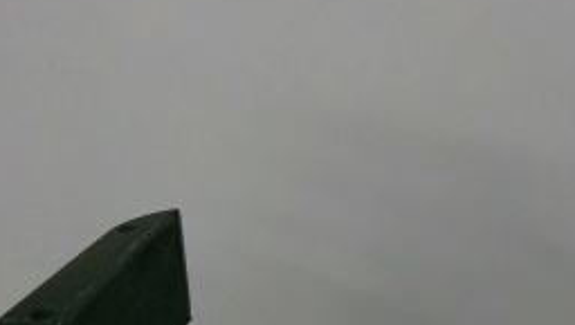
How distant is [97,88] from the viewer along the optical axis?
0.208 m

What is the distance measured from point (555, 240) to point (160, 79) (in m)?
0.161

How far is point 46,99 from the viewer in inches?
8.08

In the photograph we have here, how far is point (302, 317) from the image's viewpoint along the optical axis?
0.140 meters

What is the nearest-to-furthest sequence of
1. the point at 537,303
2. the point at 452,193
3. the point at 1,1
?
the point at 537,303 < the point at 452,193 < the point at 1,1

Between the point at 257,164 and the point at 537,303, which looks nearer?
the point at 537,303

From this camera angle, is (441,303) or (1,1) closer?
(441,303)

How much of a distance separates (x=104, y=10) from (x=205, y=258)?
0.467 feet

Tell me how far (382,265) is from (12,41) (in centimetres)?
18.6

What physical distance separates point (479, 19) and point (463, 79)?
0.043m

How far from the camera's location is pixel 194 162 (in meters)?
0.180

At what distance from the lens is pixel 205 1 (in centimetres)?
24.1

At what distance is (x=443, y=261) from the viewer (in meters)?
0.147

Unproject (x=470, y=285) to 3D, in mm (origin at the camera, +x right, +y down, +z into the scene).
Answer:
(56, 38, 141)

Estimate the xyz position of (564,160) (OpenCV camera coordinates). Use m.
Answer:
(0.102, -0.001, 0.167)

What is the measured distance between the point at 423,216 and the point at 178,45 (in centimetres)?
13.0

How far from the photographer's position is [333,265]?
14.9cm

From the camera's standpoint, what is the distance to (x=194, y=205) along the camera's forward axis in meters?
0.168

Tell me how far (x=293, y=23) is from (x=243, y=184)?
0.091 m

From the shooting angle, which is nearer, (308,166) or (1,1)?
(308,166)

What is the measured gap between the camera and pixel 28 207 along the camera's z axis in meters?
0.173

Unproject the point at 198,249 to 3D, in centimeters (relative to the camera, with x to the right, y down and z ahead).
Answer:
(-2.7, 2.8, 15.7)

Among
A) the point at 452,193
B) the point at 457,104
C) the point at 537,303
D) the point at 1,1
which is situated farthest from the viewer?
the point at 1,1
